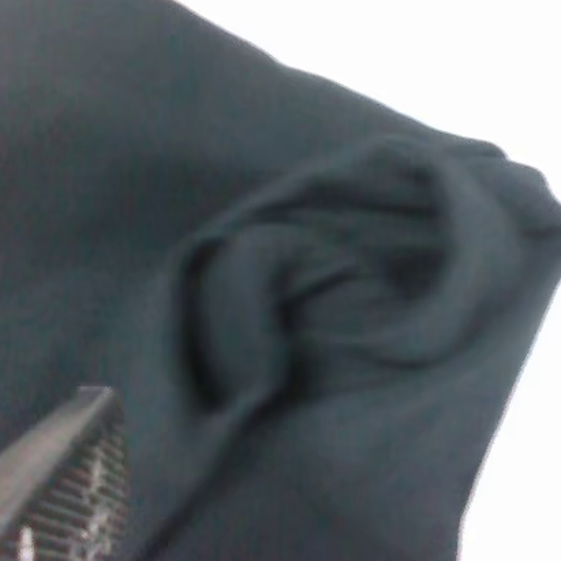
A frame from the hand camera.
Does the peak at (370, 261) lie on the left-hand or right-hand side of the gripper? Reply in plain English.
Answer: Aligning the TCP with the peak at (370, 261) requires a shift to the right.
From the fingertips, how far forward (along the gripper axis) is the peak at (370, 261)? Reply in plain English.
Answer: In the pointing direction, the distance still to close between the jaws and the peak at (370, 261) is 179 mm.
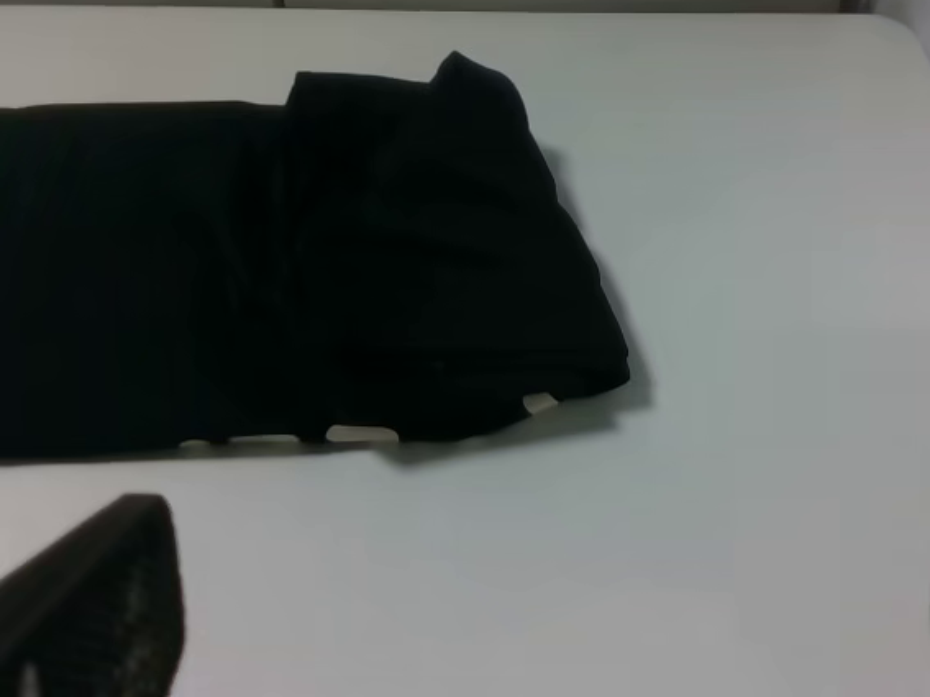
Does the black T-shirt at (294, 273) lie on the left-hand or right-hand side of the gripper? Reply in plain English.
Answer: Aligning the TCP with the black T-shirt at (294, 273) requires a shift to the left.
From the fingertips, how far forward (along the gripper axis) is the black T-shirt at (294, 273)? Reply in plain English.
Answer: In the pointing direction, the distance still to close between the jaws and the black T-shirt at (294, 273) is 350 mm.
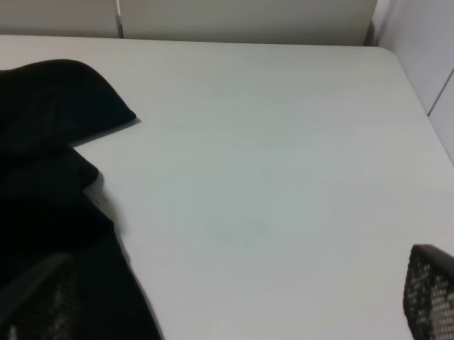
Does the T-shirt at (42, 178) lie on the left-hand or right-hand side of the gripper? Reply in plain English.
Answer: Aligning the TCP with the T-shirt at (42, 178) requires a shift to the left.
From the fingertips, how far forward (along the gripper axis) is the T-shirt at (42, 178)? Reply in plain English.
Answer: In the pointing direction, the distance still to close between the jaws and the T-shirt at (42, 178) is 325 mm.
